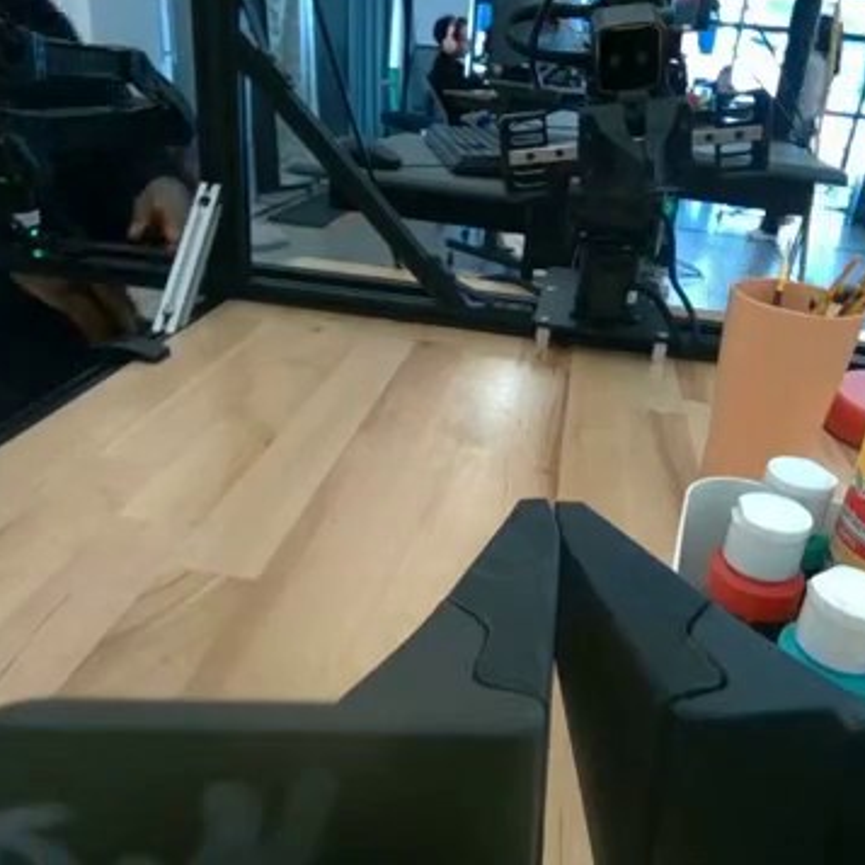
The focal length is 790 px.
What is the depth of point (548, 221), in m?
1.05
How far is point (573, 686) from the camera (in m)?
0.09
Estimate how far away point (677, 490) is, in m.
0.50
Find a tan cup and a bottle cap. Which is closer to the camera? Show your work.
Tan cup: pixel (788, 347), depth ≈ 43.0 cm
Bottle cap: pixel (851, 609), depth ≈ 22.8 cm
Comparison: 22.8 < 43.0
Answer: bottle cap
